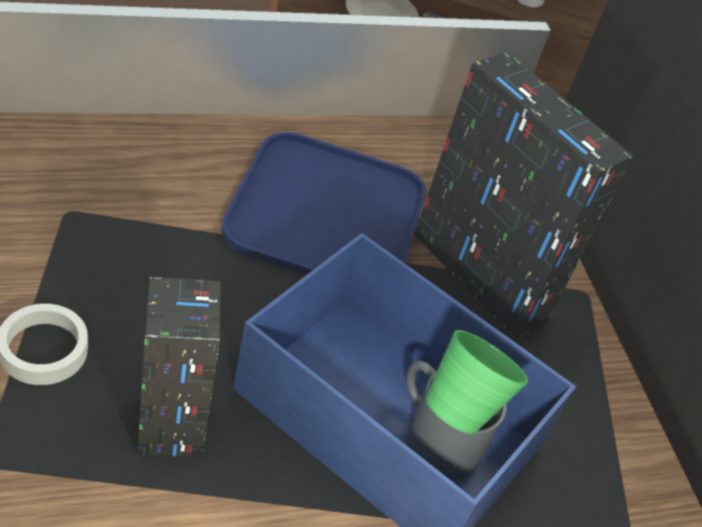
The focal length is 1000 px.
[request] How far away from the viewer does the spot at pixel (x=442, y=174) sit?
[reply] The camera is 1.26 m from the spot at pixel (x=442, y=174).
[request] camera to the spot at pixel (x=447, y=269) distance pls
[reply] Looks like 1.32 m.
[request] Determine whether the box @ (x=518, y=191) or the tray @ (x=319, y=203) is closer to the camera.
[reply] That would be the box.
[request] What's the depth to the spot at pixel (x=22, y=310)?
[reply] I'd say 1.12 m.
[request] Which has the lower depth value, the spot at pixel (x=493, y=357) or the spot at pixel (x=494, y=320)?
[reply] The spot at pixel (x=493, y=357) is closer.
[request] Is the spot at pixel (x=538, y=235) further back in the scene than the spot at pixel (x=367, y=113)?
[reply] No.
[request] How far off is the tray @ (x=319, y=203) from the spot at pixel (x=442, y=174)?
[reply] Looks like 0.19 m.
